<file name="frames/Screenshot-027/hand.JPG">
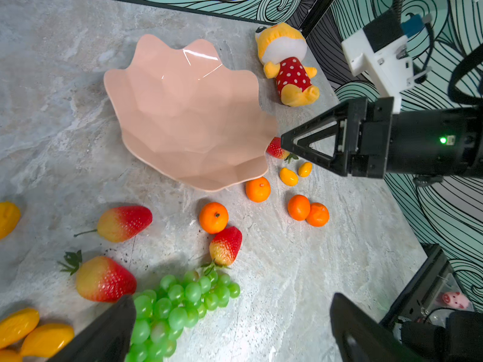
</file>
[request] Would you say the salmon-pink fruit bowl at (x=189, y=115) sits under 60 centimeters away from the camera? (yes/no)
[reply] yes
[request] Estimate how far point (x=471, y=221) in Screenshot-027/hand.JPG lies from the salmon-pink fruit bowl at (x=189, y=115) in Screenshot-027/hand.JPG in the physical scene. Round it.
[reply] about 69 centimeters
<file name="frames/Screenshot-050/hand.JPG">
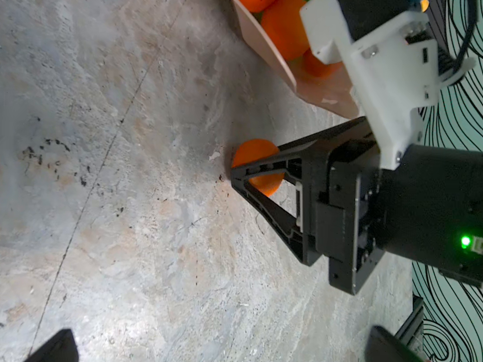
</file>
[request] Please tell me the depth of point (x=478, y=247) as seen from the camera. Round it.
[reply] about 14 centimeters
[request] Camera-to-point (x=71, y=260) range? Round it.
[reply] about 15 centimeters
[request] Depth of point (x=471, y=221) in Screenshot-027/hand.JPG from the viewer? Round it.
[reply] about 51 centimeters
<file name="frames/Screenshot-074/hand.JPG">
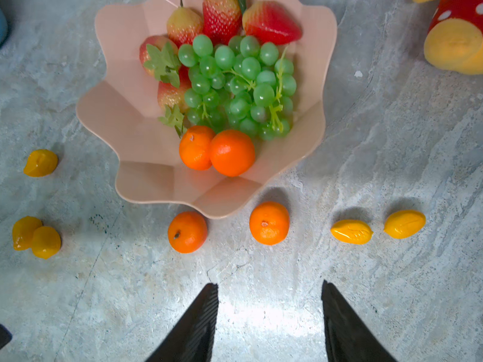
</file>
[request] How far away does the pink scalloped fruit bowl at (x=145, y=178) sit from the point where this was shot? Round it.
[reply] about 21 centimeters
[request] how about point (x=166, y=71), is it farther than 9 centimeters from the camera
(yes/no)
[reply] yes
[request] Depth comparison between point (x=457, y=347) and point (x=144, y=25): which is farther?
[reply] point (x=144, y=25)
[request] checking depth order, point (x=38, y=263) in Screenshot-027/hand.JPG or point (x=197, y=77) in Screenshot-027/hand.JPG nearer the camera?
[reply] point (x=38, y=263) in Screenshot-027/hand.JPG
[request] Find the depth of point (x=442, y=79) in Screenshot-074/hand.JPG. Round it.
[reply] about 19 centimeters
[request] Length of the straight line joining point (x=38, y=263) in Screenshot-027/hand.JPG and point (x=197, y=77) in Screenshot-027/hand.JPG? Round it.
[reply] about 33 centimeters
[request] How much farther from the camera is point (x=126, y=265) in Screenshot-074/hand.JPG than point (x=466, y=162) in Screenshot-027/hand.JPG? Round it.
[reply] 10 centimeters
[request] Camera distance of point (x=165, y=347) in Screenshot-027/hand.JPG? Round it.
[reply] about 19 centimeters
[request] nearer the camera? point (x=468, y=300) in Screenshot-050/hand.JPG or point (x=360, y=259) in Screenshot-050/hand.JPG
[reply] point (x=360, y=259) in Screenshot-050/hand.JPG
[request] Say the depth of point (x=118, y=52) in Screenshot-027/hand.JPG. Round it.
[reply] about 34 centimeters
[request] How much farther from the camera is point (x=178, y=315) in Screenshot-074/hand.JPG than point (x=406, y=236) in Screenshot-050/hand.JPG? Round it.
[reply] 10 centimeters
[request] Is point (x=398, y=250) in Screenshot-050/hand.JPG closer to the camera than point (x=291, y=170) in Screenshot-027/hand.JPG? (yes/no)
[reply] yes
